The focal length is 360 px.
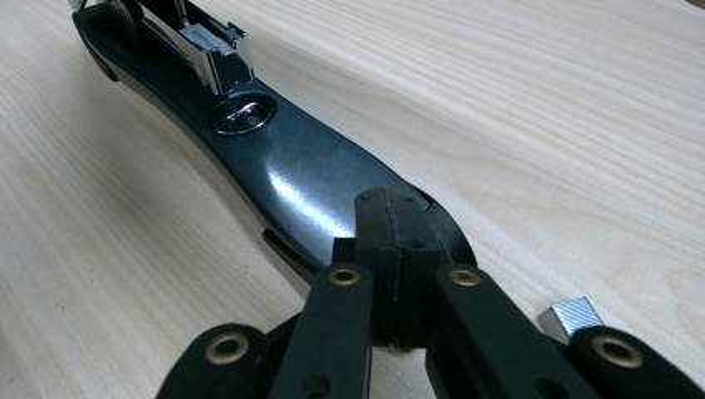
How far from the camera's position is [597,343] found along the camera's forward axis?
2.22 inches

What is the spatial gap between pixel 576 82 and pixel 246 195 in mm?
182

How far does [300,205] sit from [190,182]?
5.4 centimetres

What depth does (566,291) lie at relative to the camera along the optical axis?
0.121m

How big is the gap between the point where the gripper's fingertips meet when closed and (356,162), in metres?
0.032

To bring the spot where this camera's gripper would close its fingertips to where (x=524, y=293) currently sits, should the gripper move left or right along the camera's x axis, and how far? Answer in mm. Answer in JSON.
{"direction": "right", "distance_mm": 49}

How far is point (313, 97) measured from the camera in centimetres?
18.1

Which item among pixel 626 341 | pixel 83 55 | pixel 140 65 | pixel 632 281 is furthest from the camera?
pixel 83 55

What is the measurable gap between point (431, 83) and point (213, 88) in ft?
0.362

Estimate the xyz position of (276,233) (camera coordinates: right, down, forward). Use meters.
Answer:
(-0.025, 0.012, 0.122)

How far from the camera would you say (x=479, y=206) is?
14.2 centimetres

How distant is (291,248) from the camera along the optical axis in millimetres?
117

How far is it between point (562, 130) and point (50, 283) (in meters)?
0.215

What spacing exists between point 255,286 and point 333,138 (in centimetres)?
6.3

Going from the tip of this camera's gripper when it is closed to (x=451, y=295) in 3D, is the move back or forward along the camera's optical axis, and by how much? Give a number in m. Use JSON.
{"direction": "back", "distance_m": 0.046}

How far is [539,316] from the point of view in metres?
0.115

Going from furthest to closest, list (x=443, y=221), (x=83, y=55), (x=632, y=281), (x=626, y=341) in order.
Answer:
(x=83, y=55) > (x=632, y=281) > (x=443, y=221) > (x=626, y=341)

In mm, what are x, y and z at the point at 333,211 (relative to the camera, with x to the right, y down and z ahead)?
(-6, 4, 121)

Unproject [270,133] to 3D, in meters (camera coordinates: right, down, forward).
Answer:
(-0.032, -0.026, 0.143)

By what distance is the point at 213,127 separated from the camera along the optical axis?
144 mm

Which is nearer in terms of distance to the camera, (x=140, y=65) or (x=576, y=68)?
(x=140, y=65)

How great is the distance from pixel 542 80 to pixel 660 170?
0.071m

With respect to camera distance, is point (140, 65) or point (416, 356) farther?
point (140, 65)

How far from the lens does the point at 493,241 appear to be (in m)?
0.133

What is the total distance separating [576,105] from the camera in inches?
7.15

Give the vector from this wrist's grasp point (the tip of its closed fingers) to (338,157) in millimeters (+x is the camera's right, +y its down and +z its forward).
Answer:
(-14, -22, 25)

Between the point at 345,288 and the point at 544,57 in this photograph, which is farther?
the point at 544,57
